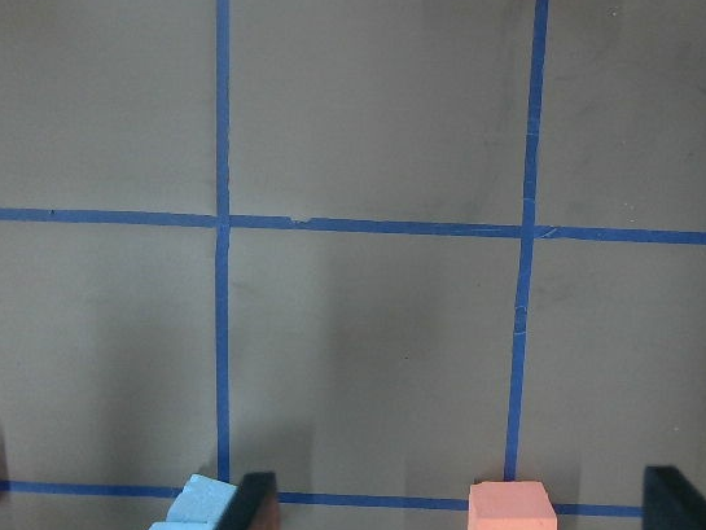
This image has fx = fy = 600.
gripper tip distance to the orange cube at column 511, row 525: 13.5 inches
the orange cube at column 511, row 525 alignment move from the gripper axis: 2.5 inches to the right, then 6.9 inches down
